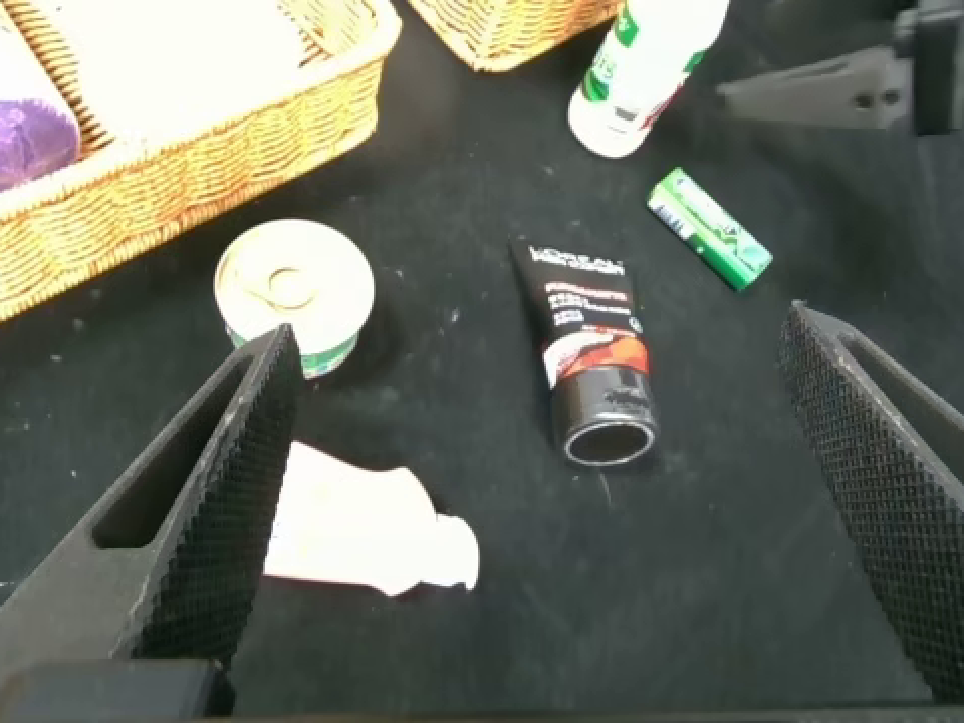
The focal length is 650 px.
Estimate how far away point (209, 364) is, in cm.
28.9
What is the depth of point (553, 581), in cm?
29.1
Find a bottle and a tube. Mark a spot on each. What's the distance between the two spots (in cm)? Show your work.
Bottle: at (663, 37), depth ≈ 33.3 cm
Tube: at (577, 284), depth ≈ 33.6 cm
Offset across the image ≈ 13.5 cm
Depth offset = 33.6 - 33.3 = 0.3 cm
Straight-line distance = √(offset across the image² + depth offset²) = √(13.5² + 0.3²) = 13.5 cm
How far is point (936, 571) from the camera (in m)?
0.082
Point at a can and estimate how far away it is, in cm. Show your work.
Position in the image: (292, 274)
Edges: (222, 260), (364, 322)
Size in pixels = √((364 - 222)² + (322 - 260)²) = 155 px
True size ≈ 6.4 cm
Depth = focal length × true size / size in pixels = 650 × 6.4 / 155 = 26.8 cm
